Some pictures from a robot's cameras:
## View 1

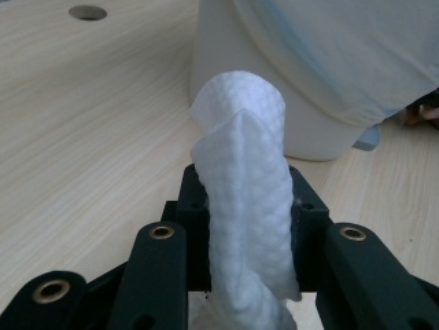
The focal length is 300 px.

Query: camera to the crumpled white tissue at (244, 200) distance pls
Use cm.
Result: About 7.6 cm
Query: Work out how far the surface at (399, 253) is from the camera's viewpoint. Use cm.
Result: About 24.5 cm
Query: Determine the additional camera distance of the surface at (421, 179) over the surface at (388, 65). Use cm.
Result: About 11.9 cm
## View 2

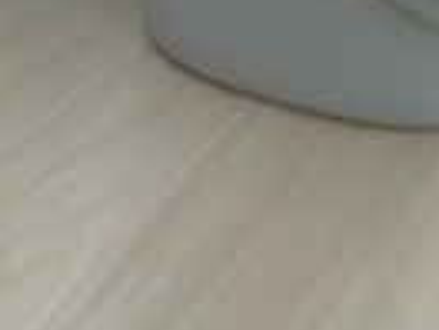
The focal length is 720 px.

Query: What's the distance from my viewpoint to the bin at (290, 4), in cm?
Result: About 28.9 cm
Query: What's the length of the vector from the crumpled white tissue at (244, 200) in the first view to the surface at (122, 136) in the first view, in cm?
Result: About 21.5 cm
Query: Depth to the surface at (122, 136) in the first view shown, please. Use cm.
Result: About 26.7 cm
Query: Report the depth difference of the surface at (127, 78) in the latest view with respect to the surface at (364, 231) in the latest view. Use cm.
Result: About 5.1 cm
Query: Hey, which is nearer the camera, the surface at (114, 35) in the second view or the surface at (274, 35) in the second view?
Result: The surface at (274, 35) in the second view
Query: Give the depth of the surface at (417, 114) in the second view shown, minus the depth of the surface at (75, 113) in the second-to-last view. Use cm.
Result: 4.5 cm
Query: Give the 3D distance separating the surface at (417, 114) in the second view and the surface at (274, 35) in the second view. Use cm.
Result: About 7.3 cm
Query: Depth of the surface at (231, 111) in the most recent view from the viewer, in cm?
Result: About 32.5 cm
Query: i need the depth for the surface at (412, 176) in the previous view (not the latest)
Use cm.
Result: About 31.3 cm
